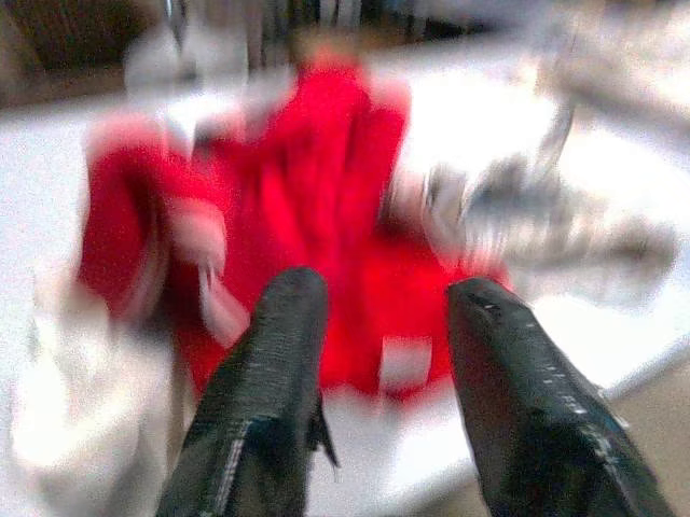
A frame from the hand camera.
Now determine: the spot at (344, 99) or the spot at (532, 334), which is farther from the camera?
spot at (344, 99)
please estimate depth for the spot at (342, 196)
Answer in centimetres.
30.3
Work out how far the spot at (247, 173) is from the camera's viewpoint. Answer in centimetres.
31.7
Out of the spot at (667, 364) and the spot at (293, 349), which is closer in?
spot at (293, 349)
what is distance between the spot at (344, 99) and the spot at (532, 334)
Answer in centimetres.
29.7
